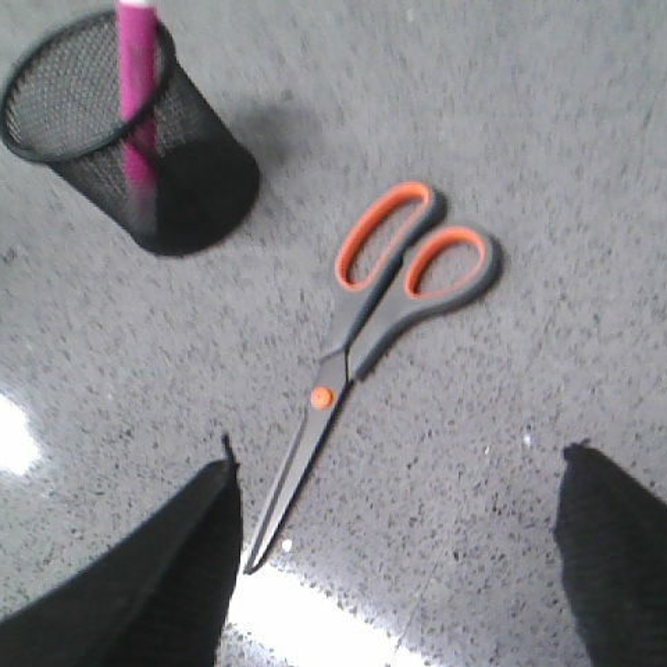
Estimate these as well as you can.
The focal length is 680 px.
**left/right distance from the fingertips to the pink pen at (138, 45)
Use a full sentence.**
The lateral offset of the pink pen at (138, 45) from the gripper fingertips is 116 millimetres to the left.

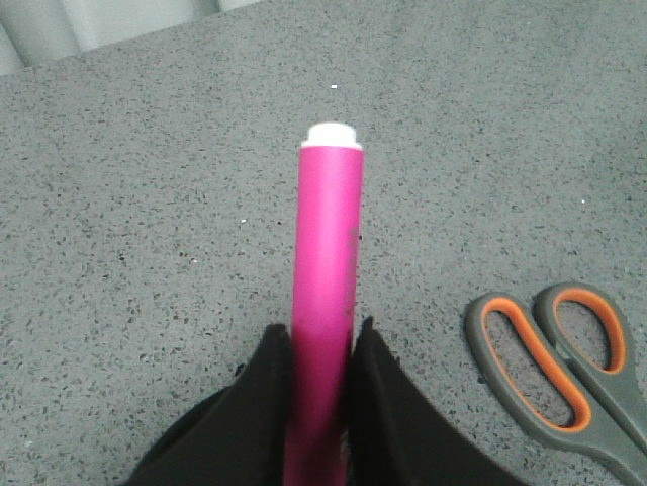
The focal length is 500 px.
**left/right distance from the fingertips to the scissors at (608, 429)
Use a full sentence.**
The lateral offset of the scissors at (608, 429) from the gripper fingertips is 120 millimetres to the right.

